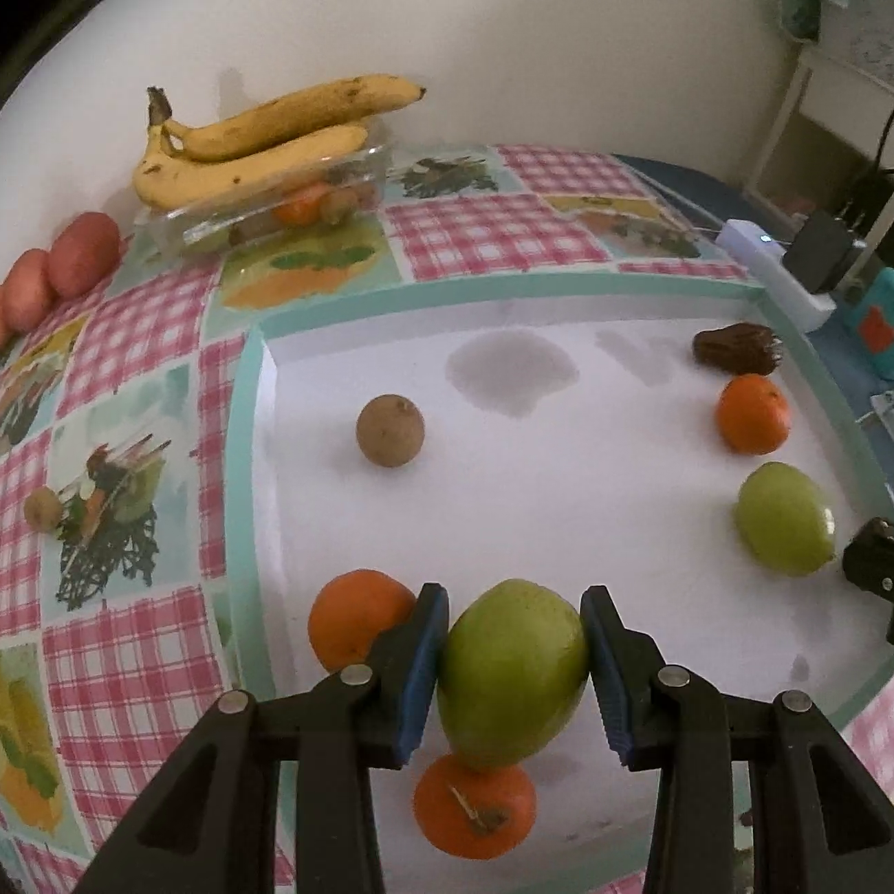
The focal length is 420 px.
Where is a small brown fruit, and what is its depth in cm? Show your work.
Position in the image: (389, 423)
Opposite edges: (390, 395), (390, 467)
Size in the image = 467 - 395 = 72 px
Real size ≈ 2.6 cm
Distance = focal length × real size / size in the image = 420 × 2.6 / 72 = 15.2 cm
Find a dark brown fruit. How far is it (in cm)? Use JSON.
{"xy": [740, 349], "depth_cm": 18.9}
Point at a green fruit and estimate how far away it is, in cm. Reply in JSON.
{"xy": [511, 681], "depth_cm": 8.7}
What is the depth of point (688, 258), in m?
0.250
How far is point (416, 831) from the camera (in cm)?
10.3
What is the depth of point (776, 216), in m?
0.389
